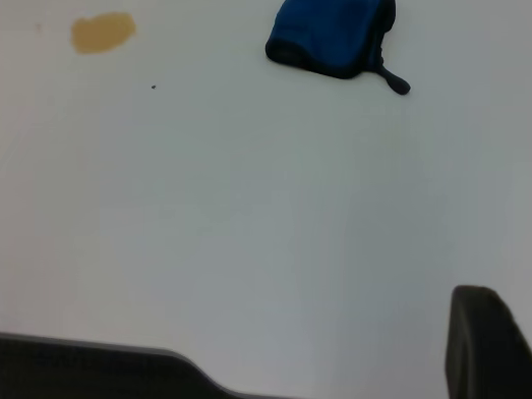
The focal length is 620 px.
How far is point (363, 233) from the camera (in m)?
0.51
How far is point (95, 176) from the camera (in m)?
0.54
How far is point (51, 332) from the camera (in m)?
0.47
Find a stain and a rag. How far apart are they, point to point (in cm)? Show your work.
Stain: at (104, 33), depth ≈ 63.8 cm
Rag: at (331, 41), depth ≈ 61.7 cm
Difference in the image plane ≈ 23.1 cm
Depth difference = 63.8 − 61.7 = 2.1 cm
Straight-line distance = √(difference in the image plane² + depth difference²) = √(23.1² + 2.1²) = 23.2 cm
